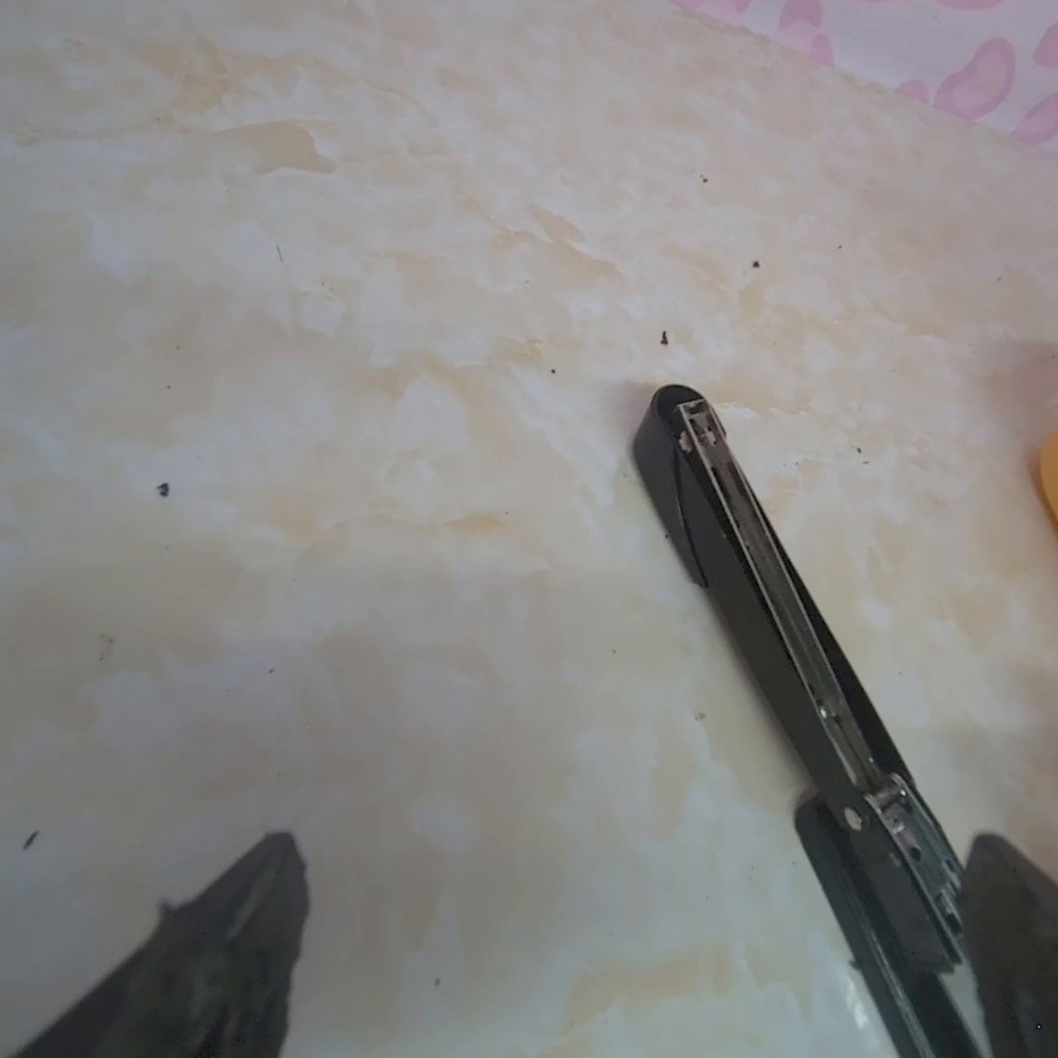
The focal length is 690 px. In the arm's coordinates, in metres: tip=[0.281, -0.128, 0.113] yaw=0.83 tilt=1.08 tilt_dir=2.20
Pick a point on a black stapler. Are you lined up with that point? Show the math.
Black stapler: pixel (777, 601)
Spot straight below the gripper: (471, 918)
Gap right in the image: about 0.084 m
Gap up in the image: about 0.083 m
Image right, in the arm's axes = (cos(yaw), sin(yaw)) = (cos(0.83), sin(0.83)) = (0.675, 0.738)
Image up, in the arm's axes = (-sin(yaw), cos(yaw)) = (-0.738, 0.675)
Move = gap right * image right + gap up * image up = 0.084 * (0.675, 0.738) + 0.083 * (-0.738, 0.675) = (-0.005, 0.118) m
Target = tip + move = (0.281, -0.128) + (-0.005, 0.118) = (0.276, -0.010) m
Length of the move = sqrt((-0.005)^2 + 0.118^2) = 0.118 m
Lined up (within 0.02 m)? 0.118 >= 0.02, so no
